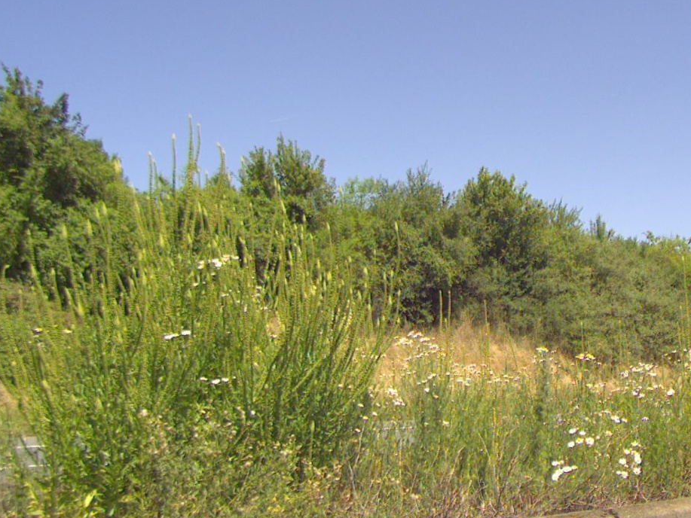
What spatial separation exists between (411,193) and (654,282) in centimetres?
1343

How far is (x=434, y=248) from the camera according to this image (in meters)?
31.8

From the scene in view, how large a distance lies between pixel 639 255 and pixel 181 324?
39.3m

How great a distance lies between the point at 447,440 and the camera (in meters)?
3.43

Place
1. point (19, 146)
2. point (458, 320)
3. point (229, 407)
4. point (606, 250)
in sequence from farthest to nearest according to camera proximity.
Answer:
point (606, 250) > point (458, 320) > point (19, 146) > point (229, 407)

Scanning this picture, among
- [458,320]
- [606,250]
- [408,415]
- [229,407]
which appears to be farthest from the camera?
[606,250]

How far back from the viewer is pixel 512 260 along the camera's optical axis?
34.2 meters

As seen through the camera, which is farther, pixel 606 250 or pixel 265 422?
pixel 606 250

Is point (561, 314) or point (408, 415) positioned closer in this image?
point (408, 415)

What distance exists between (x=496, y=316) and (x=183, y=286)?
30.9m

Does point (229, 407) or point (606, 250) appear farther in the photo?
point (606, 250)

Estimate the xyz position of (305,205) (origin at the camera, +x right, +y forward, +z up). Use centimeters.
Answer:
(-150, 2986, 197)

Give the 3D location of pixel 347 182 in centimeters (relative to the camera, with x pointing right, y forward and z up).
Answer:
(19, 3244, 309)

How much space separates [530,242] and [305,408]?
106 ft

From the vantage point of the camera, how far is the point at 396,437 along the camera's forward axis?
12.3ft

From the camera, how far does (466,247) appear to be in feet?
108

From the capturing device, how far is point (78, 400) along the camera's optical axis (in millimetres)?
2509

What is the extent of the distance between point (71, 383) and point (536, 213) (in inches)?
1340

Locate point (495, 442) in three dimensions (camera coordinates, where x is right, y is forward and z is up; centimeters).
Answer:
(72, 343, -84)

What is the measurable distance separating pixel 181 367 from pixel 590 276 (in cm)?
3511

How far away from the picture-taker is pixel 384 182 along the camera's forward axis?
3329 centimetres

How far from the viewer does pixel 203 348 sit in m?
3.08

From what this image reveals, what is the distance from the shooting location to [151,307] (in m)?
2.69
